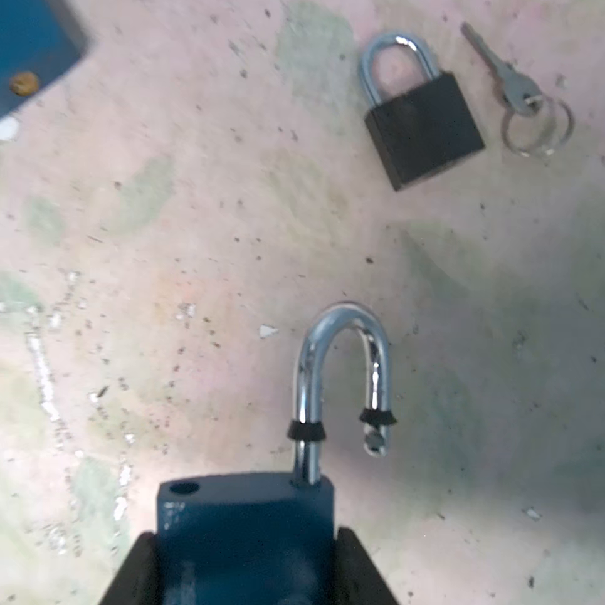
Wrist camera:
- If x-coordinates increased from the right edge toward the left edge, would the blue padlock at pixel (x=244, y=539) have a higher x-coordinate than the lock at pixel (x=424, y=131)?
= yes
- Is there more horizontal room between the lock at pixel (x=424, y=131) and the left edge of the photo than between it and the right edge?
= yes
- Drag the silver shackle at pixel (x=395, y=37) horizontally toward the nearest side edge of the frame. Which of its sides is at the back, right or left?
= left
